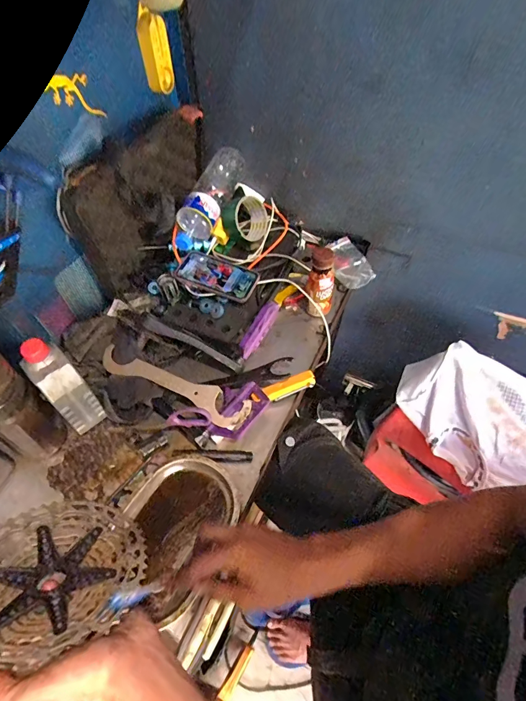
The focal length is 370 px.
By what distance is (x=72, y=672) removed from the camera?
313 millimetres

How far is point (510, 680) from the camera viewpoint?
0.227 meters

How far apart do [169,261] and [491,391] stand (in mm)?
709

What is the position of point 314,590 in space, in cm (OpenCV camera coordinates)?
(5.4, 25.0, 38.5)

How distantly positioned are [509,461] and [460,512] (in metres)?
0.499

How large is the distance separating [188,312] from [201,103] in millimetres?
445

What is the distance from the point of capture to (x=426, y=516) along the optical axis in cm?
40.0

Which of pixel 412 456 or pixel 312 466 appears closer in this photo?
pixel 312 466

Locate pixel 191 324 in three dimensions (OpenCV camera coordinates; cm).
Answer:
(-13.4, -4.9, 69.5)

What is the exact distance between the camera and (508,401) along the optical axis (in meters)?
0.743

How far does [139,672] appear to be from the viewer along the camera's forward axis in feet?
1.062

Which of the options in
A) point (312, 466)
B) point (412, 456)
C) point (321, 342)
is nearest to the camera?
point (312, 466)

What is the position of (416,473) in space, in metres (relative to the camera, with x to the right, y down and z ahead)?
(0.417, 0.335, 1.007)

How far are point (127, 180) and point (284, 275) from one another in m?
0.342

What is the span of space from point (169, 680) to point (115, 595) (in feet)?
0.337

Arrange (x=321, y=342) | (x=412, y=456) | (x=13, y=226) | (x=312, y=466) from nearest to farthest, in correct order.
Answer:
1. (x=13, y=226)
2. (x=312, y=466)
3. (x=321, y=342)
4. (x=412, y=456)

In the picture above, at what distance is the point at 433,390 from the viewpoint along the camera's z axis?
0.821 meters

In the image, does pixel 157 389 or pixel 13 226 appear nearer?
pixel 13 226

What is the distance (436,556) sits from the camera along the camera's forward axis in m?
0.374

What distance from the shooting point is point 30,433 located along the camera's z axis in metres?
0.525

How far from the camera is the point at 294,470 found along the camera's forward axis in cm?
58.7

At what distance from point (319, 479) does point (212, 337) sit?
30.4 cm

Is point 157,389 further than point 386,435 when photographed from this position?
No
